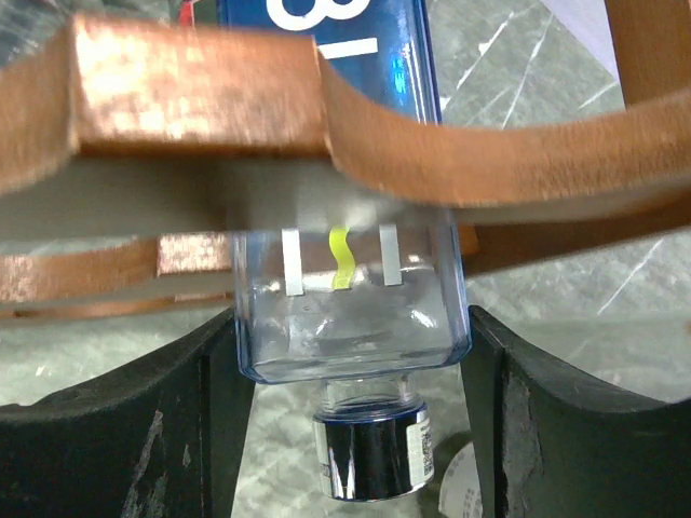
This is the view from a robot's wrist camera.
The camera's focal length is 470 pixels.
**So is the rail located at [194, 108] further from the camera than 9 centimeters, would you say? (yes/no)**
No.

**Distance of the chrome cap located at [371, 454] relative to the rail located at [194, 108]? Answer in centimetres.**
8.5 centimeters.

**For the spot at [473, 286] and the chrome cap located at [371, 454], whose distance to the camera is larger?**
The spot at [473, 286].

